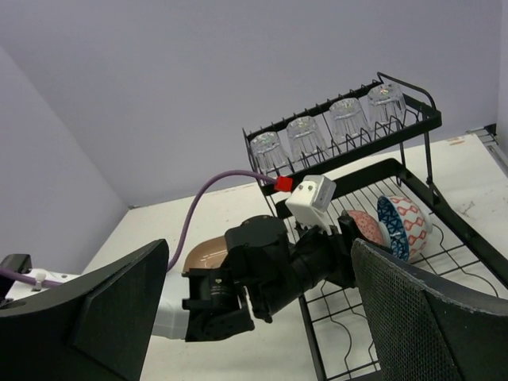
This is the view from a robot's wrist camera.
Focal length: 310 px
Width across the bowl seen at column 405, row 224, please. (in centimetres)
7.2 centimetres
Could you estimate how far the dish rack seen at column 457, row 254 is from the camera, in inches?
19.4 inches
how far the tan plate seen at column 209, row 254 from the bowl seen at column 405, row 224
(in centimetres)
44.1 centimetres
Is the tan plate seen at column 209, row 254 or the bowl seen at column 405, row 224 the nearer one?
the bowl
